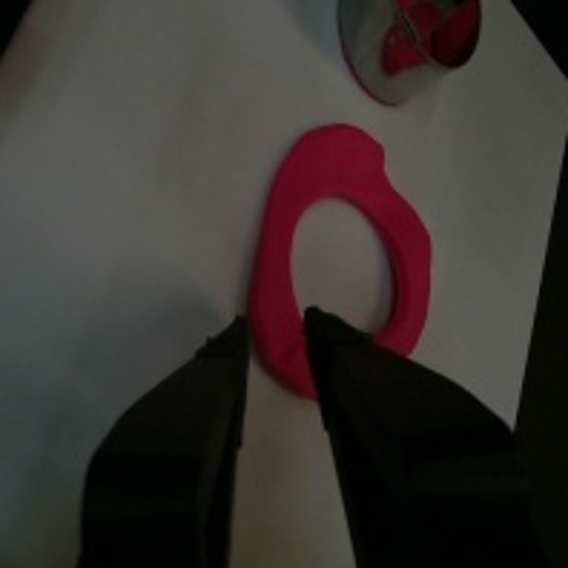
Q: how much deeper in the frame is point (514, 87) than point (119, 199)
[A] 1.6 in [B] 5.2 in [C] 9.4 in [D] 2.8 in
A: [B]
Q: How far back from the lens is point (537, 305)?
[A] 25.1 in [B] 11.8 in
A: [B]
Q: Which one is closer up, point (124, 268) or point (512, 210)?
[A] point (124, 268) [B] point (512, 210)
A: [A]
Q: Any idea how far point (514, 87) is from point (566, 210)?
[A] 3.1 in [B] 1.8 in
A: [A]
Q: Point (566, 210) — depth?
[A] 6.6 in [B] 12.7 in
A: [B]
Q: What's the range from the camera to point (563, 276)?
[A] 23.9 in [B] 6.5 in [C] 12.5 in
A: [C]
